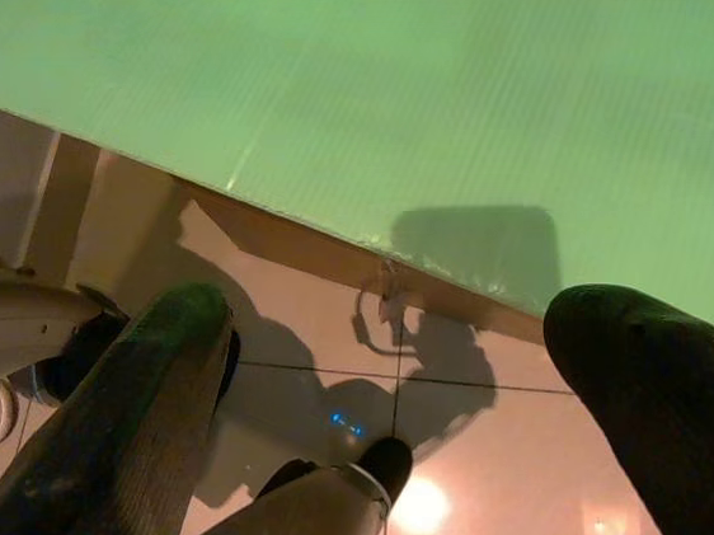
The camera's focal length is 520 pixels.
How far back from the lens is pixel 485,427?
=> 0.60 m
What distance separates pixel 485,427 from pixel 131,70?
=> 0.54 m
At what distance from the camera does pixel 431,41 appear?
=> 0.16 m
Range to pixel 371,428?
=> 0.64 m
Distance of pixel 148,390 from the lens?
=> 0.07 m
Tell me if pixel 131,70 is beyond 0.077 m from the camera.
=> Yep
Which one is more distant from the lens: pixel 400,486 or pixel 202,322?
=> Pixel 400,486
